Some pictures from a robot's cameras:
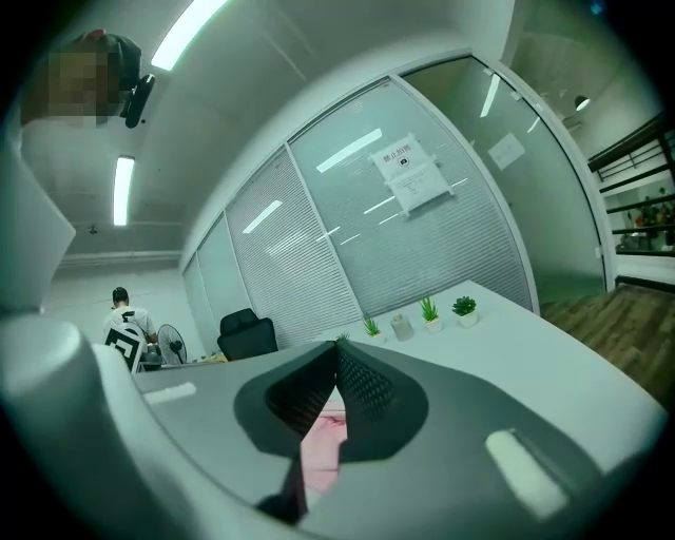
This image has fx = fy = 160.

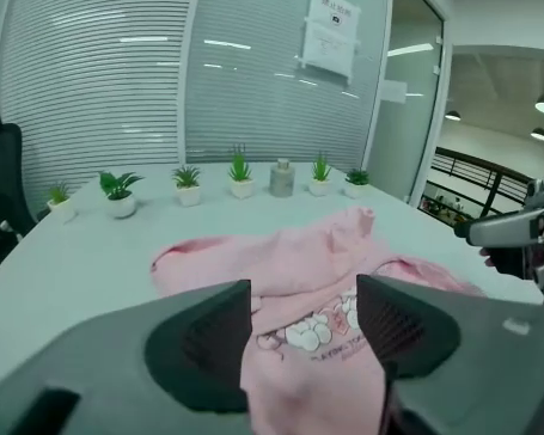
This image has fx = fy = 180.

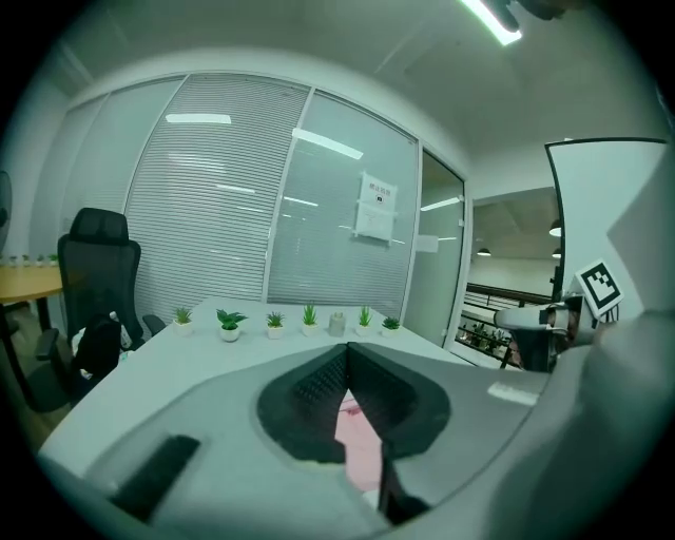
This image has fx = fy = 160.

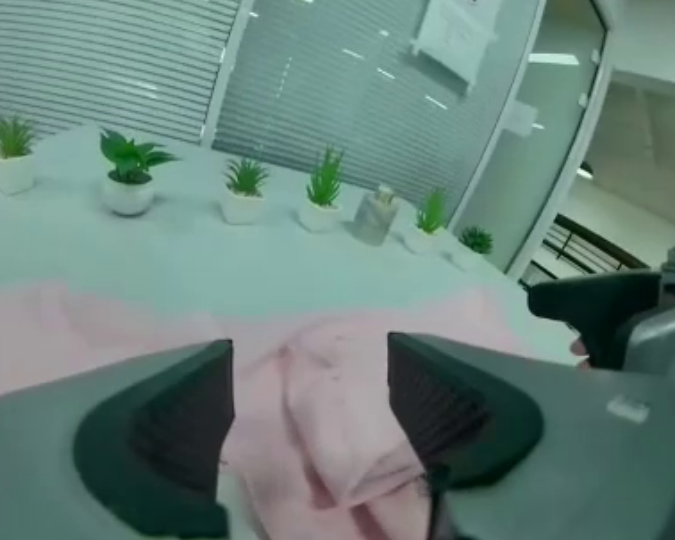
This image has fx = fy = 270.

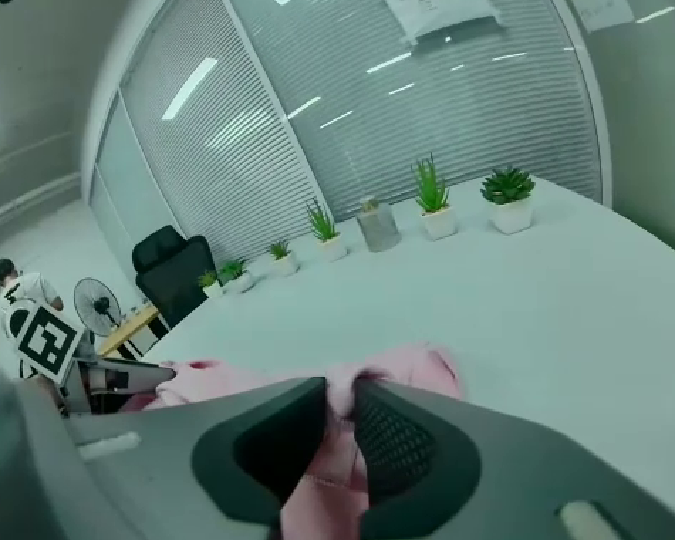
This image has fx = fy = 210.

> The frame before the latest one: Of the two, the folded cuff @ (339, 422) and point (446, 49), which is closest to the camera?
folded cuff @ (339, 422)
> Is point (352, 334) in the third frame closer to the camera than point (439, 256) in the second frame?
no
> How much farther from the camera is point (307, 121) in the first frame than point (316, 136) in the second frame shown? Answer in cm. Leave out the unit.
19.3
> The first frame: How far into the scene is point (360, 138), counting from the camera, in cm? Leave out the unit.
97.9
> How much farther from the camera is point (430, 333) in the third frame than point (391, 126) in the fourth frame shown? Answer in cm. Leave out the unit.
80.9
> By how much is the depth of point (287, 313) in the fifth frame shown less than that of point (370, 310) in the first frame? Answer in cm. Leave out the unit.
70.6
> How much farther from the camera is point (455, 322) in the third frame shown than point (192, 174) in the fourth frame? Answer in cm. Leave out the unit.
125.9
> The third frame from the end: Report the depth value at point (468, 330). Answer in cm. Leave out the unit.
177.4
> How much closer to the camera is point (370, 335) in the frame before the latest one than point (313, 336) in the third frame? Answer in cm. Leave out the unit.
28.8
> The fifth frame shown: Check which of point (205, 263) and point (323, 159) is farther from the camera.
point (205, 263)
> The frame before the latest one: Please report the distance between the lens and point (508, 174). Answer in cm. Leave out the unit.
137.7
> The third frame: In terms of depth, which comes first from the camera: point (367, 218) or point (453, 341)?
point (367, 218)
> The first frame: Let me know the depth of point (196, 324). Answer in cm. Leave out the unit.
237.4
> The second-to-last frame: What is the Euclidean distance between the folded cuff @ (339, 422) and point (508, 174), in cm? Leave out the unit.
168.8
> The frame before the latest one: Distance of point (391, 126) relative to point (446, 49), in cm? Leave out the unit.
35.1
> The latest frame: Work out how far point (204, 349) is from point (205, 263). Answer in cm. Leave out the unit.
103.5
